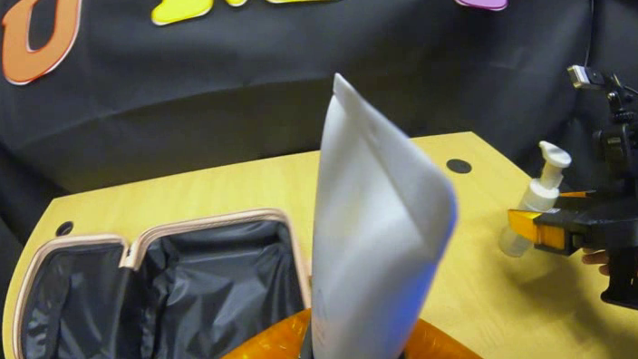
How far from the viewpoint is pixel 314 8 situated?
413 millimetres

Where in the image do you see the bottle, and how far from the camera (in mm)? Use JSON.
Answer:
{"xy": [544, 189], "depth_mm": 258}

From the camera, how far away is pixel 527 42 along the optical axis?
0.465 m

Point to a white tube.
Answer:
(372, 257)

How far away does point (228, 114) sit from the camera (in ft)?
1.666

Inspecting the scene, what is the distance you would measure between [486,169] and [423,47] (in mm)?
310

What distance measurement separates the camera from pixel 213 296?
0.320 metres

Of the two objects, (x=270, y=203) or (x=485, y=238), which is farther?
(x=270, y=203)

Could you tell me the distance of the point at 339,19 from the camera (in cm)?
43.1

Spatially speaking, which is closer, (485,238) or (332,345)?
(332,345)

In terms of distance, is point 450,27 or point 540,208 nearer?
point 540,208

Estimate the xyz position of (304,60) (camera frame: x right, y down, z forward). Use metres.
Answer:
(-0.030, -0.238, 0.468)

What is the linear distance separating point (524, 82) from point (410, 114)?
326 mm

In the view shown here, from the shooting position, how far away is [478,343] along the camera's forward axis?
0.238 m

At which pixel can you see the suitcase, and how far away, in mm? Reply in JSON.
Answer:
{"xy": [159, 294], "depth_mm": 307}

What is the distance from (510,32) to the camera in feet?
1.482

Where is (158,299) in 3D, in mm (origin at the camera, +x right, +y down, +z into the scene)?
(-213, 169, 297)

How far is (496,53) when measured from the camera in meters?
0.486

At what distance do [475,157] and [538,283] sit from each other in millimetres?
352

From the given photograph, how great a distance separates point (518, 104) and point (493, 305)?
1.874 feet
